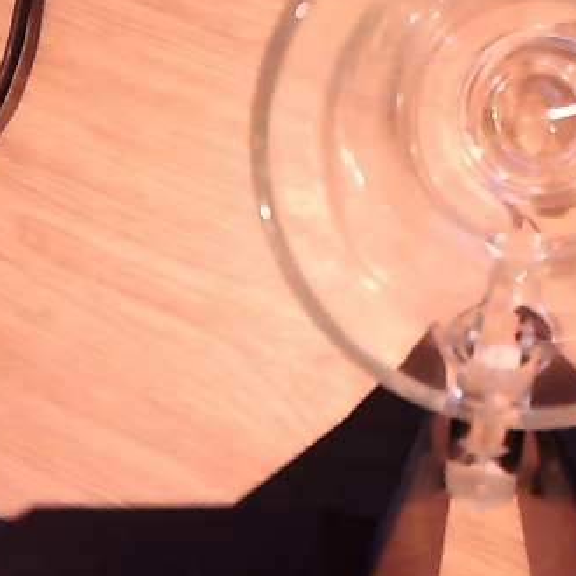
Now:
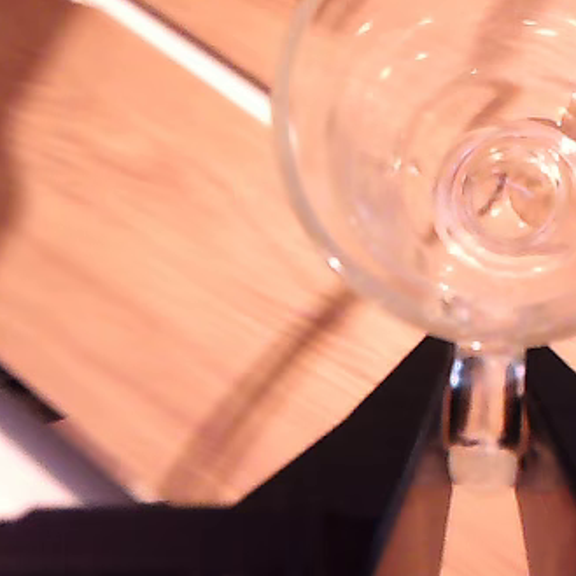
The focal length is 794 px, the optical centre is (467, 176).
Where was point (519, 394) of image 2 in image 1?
on the gripper
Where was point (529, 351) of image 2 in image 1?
on the gripper
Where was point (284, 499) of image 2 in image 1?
on the gripper
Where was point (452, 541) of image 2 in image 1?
[112, 402]
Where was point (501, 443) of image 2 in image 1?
moved
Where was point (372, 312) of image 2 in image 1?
out of view
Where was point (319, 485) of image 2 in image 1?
on the gripper
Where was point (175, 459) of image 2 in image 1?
out of view
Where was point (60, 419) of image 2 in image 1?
out of view
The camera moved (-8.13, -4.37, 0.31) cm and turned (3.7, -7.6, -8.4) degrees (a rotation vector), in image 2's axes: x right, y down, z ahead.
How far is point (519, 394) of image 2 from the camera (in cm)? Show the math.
In image 1: it moves with the camera, so can't triangulate
Depth by eye ≈ 10.7 cm
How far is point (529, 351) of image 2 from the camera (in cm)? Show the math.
In image 1: it moves with the camera, so can't triangulate
Depth by eye ≈ 11.6 cm
